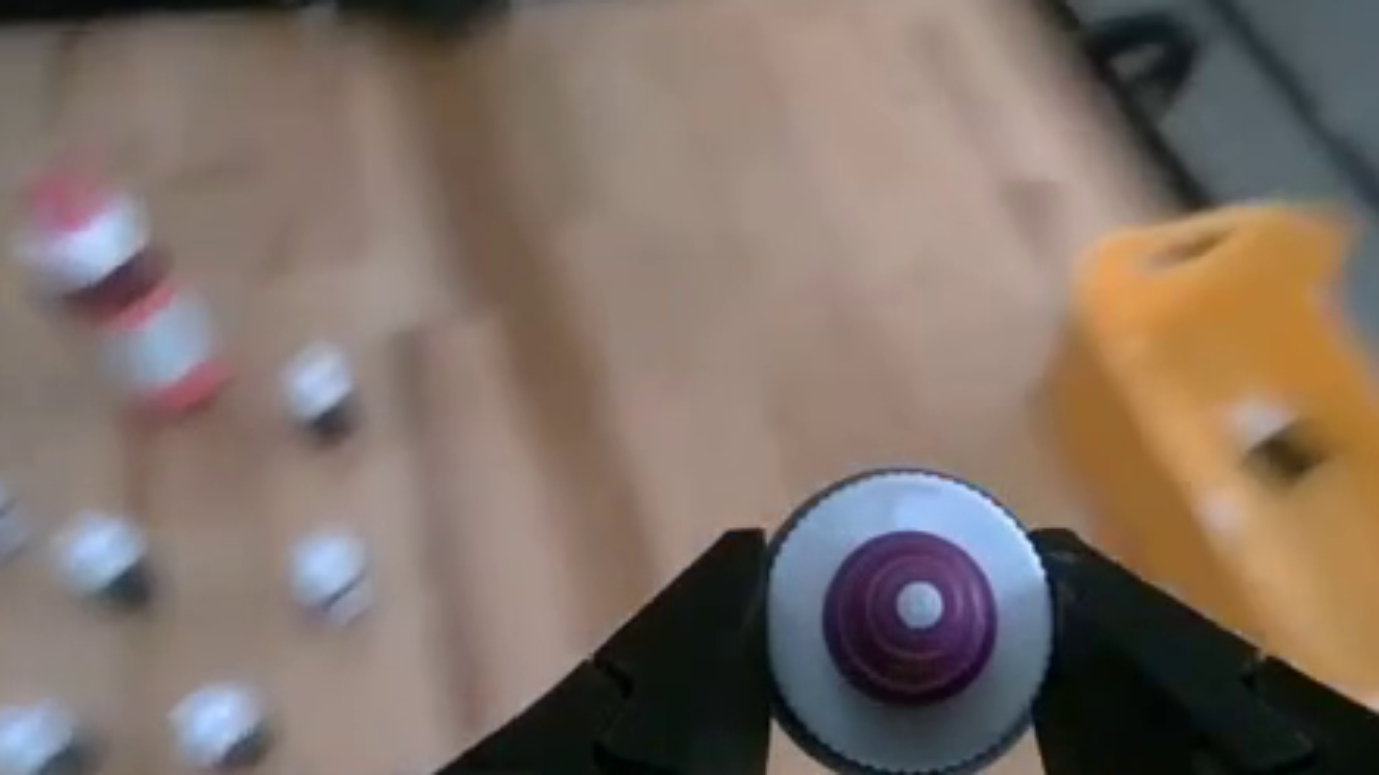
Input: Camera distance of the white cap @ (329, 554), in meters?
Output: Roughly 0.332 m.
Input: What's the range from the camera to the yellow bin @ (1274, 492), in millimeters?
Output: Its depth is about 458 mm.
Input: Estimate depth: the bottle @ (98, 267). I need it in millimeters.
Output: It's 324 mm away.
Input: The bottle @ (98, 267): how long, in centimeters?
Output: It's 10.4 cm long.
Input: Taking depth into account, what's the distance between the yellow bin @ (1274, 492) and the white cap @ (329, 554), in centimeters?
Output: 39.0 cm
